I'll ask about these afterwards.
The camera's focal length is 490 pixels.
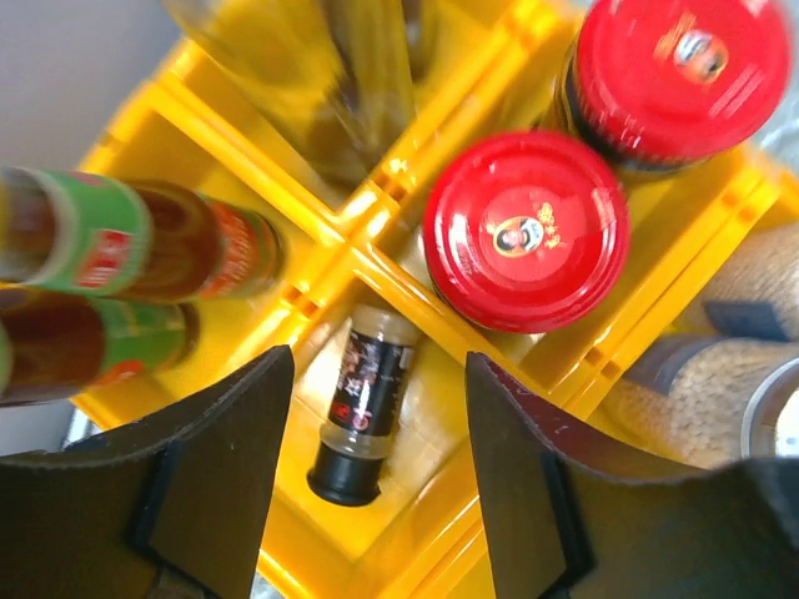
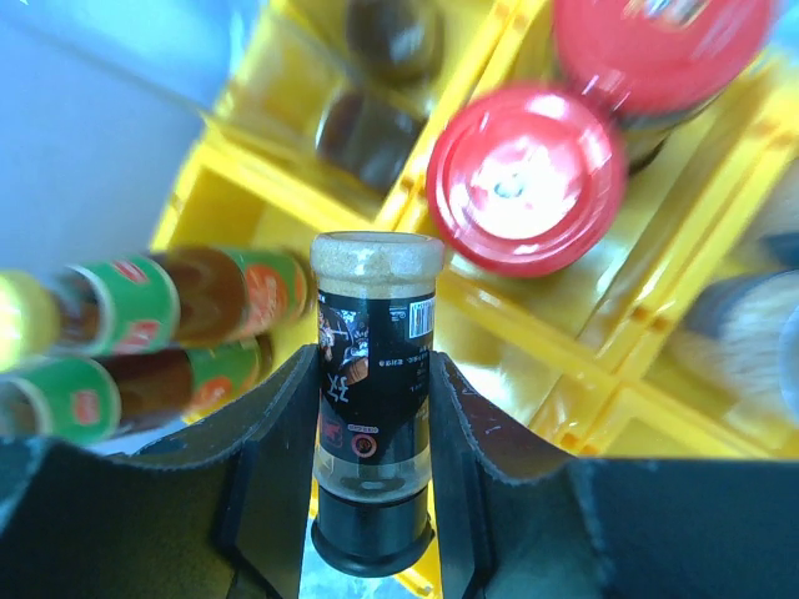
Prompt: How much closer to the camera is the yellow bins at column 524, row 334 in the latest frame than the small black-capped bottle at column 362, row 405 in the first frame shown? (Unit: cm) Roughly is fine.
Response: 3 cm

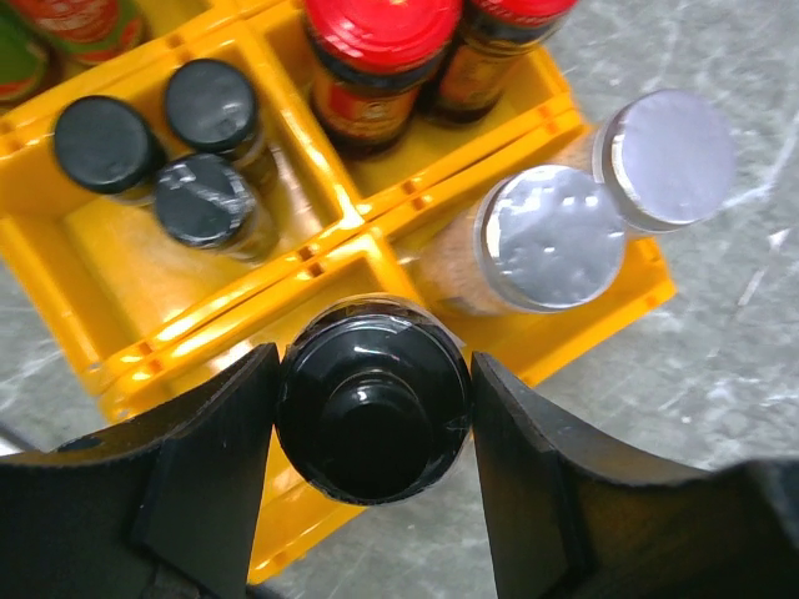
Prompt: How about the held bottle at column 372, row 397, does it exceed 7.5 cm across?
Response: no

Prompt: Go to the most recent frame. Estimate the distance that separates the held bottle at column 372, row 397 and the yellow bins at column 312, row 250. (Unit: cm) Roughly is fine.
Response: around 14 cm

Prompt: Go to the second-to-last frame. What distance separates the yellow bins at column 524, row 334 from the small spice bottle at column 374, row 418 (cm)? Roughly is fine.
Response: around 10 cm

